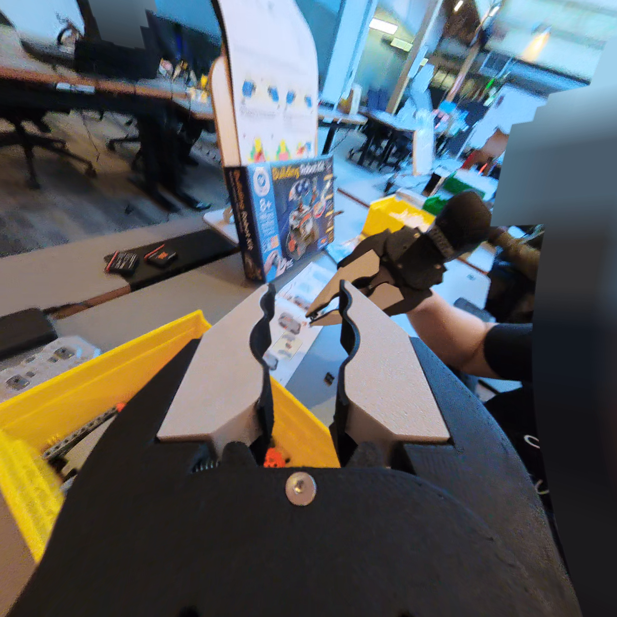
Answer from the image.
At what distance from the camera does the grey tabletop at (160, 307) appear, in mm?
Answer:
Around 455 millimetres.
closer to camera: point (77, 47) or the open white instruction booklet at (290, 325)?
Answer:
The open white instruction booklet at (290, 325) is closest.
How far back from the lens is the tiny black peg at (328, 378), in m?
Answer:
Approximately 0.450 metres.
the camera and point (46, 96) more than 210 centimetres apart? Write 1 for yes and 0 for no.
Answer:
0
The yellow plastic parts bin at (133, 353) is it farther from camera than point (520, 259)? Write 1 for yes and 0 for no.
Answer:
0
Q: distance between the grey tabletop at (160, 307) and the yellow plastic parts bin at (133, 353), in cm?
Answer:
Looks like 17.4 centimetres.
